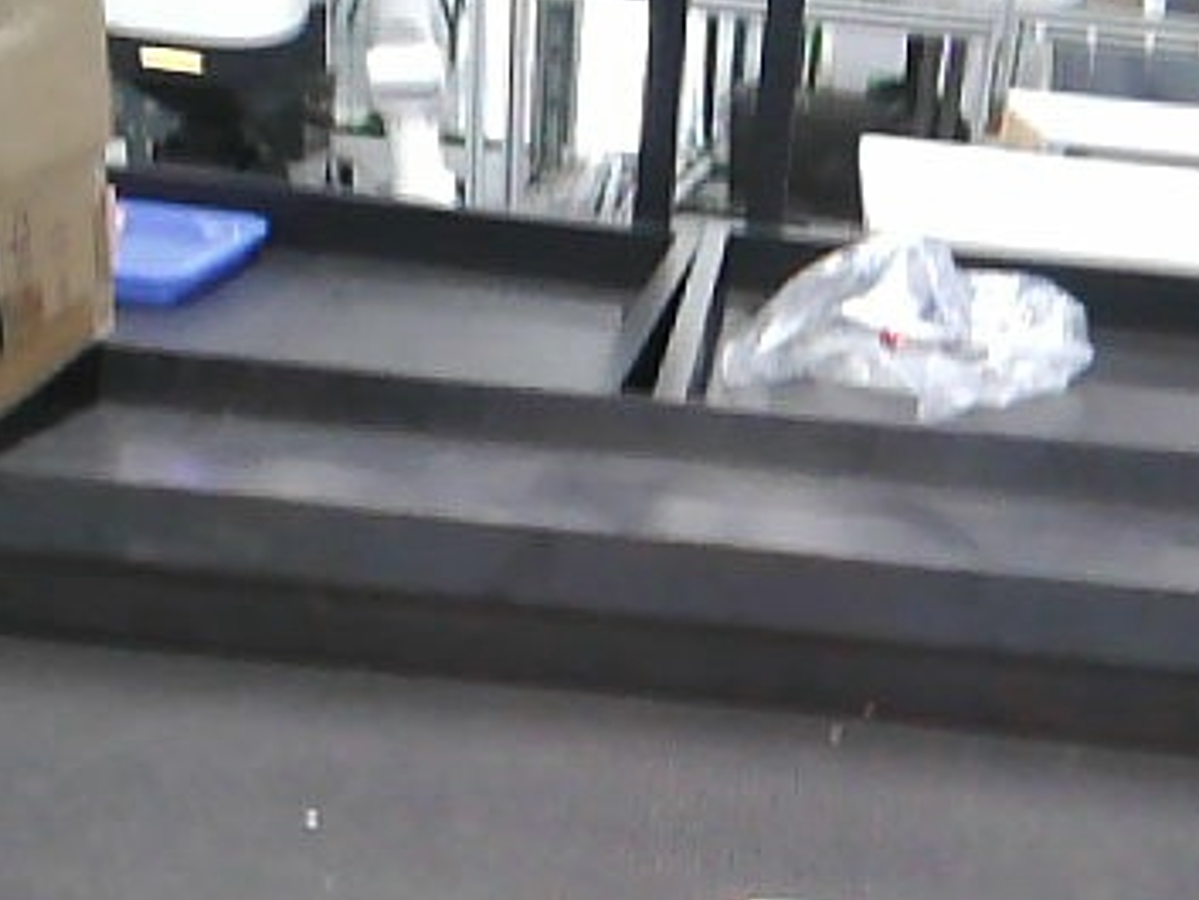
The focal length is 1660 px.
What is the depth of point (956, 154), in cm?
225.3
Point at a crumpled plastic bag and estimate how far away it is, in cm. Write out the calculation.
Pixel: (905, 327)
Endpoints: (759, 310), (1090, 345)
Apparent size = sqrt((1090 - 759)^2 + (345 - 310)^2) = 333 px
Real size ≈ 29.1 cm
Depth = focal length * real size / apparent size = 1660 * 29.1 / 333 = 145.1 cm
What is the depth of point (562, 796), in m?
0.64
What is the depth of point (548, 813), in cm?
63.3
